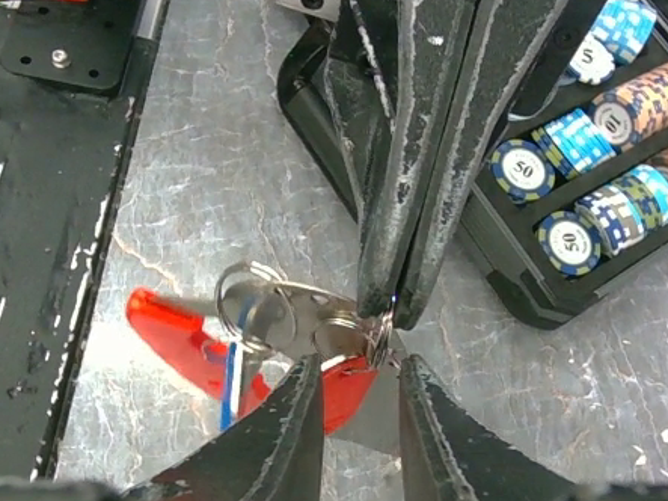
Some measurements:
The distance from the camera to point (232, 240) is 39.5 cm.
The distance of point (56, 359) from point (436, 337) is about 21.4 cm.
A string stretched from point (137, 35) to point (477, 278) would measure 27.3 cm.
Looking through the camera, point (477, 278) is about 41.1 cm away.
